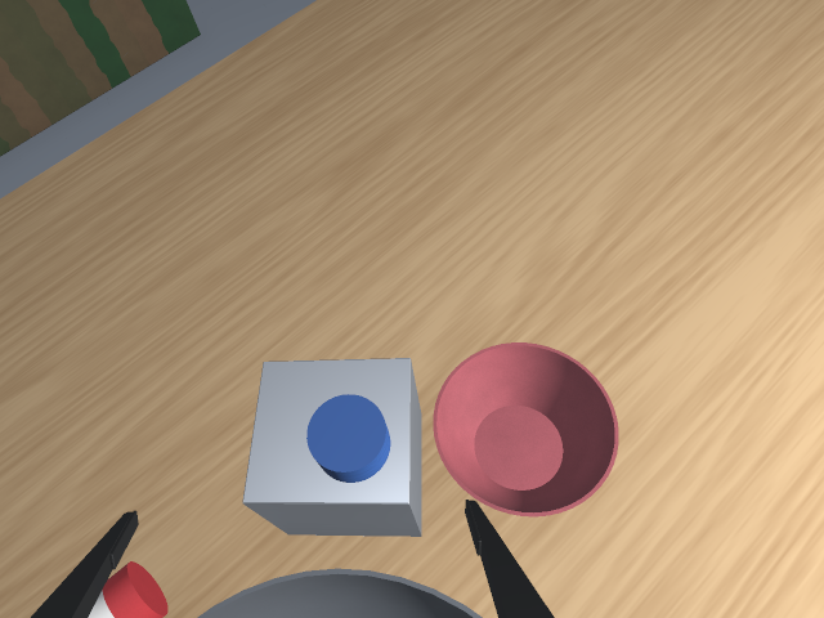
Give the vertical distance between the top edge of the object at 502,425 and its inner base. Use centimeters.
3.6 centimetres

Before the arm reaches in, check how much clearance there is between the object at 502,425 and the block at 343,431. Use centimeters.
0.8 centimetres

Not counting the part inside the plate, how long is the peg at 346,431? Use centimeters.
1.6 centimetres

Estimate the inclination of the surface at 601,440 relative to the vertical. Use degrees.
24°

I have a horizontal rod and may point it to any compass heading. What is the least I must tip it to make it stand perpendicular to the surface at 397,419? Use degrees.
90°

